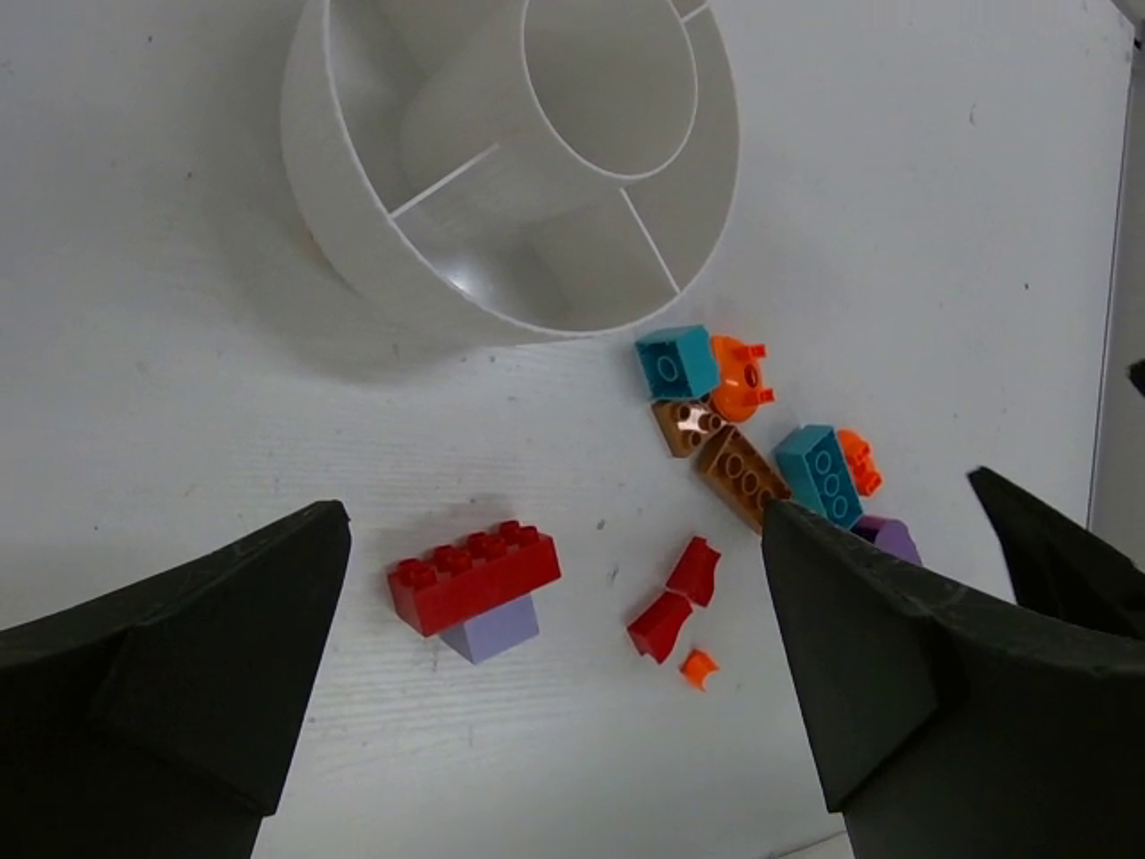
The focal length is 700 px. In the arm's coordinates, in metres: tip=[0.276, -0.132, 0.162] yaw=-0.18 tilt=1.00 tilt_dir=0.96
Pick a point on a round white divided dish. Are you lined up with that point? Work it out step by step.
Round white divided dish: at (550, 206)
Where the gripper would land if it went straight down: (351, 476)
Gap right in the picture: about 0.041 m
Gap up in the picture: about 0.090 m
Picture right, in the arm's axes = (cos(yaw), sin(yaw)) = (cos(-0.18), sin(-0.18)) = (0.984, -0.179)
Picture up, in the arm's axes = (-sin(yaw), cos(yaw)) = (0.179, 0.984)
Move = gap right * picture right + gap up * picture up = 0.041 * (0.984, -0.179) + 0.090 * (0.179, 0.984) = (0.056, 0.081) m
New position = tip + move = (0.276, -0.132) + (0.056, 0.081) = (0.332, -0.051) m
Distance to move = sqrt(0.056^2 + 0.081^2) = 0.098 m
Lined up (within 0.02 m)? 0.098 >= 0.02, so no
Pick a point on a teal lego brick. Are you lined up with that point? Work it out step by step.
Teal lego brick: at (809, 457)
Where the gripper would land if it went straight down: (351, 476)
Gap right in the picture: about 0.257 m
Gap up in the picture: about 0.000 m
Picture right, in the arm's axes = (cos(yaw), sin(yaw)) = (cos(-0.18), sin(-0.18)) = (0.984, -0.179)
Picture up, in the arm's axes = (-sin(yaw), cos(yaw)) = (0.179, 0.984)
Move = gap right * picture right + gap up * picture up = 0.257 * (0.984, -0.179) + 0.000 * (0.179, 0.984) = (0.253, -0.046) m
New position = tip + move = (0.276, -0.132) + (0.253, -0.046) = (0.529, -0.178) m
Distance to move = sqrt(0.253^2 + (-0.046)^2) = 0.257 m
Lined up (within 0.02 m)? 0.257 >= 0.02, so no
